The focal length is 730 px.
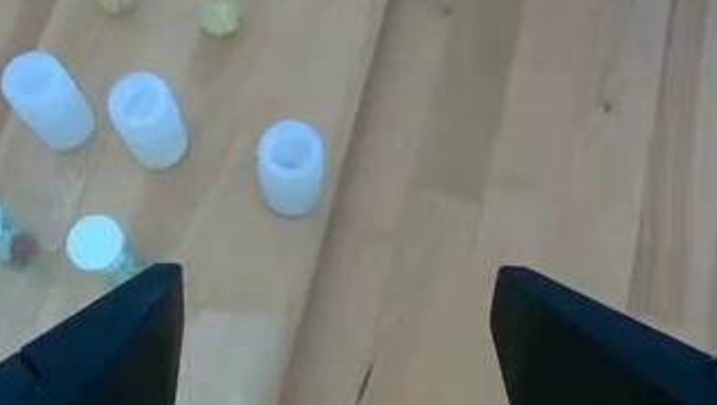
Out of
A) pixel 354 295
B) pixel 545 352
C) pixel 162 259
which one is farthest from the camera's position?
pixel 354 295

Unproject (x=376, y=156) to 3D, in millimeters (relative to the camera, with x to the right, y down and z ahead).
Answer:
(10, -29, 463)

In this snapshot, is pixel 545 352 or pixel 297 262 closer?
pixel 545 352

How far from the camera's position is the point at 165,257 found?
388 millimetres

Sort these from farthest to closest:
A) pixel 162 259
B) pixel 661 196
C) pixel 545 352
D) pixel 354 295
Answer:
pixel 661 196
pixel 354 295
pixel 162 259
pixel 545 352

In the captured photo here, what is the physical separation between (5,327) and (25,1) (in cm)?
23.3

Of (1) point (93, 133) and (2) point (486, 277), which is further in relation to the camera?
(2) point (486, 277)

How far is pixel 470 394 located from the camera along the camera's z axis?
0.427m

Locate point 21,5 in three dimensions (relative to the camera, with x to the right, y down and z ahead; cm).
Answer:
(-23.1, -13.5, 47.1)

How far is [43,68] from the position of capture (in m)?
0.349

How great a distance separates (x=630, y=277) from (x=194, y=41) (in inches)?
11.68

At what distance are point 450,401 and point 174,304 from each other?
1.143 feet

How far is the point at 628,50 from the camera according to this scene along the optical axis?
1.646 ft

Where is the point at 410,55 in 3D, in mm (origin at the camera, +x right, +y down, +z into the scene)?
(33, -97, 486)

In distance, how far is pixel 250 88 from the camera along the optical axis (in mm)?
421

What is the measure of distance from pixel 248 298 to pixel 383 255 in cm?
9.6

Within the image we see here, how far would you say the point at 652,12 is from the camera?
51.2 centimetres

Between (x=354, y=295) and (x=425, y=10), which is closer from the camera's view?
(x=354, y=295)

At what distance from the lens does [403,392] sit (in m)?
0.423

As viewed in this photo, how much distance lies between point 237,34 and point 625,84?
0.837 ft

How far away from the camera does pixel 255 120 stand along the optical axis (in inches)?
16.37

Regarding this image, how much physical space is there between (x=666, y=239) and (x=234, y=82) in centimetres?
27.8

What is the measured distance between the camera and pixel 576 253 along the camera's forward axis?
45.8 centimetres
